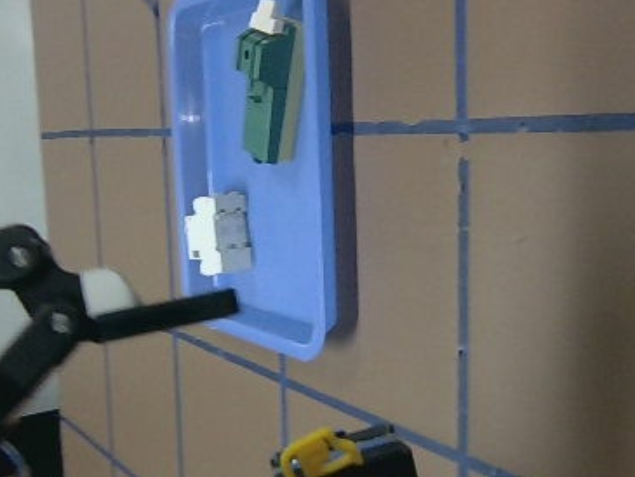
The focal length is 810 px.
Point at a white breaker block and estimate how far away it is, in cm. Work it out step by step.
Position in the image: (218, 241)
Opposite edges: (213, 196), (222, 272)
Apparent span = sqrt((222 - 213)^2 + (272 - 196)^2) = 77 px
Physical span ≈ 7.2 cm
Depth = focal length * physical span / apparent span = 810 * 7.2 / 77 = 75.7 cm
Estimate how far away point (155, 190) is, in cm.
93.2
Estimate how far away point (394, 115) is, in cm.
59.1
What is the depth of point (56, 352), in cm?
24.1
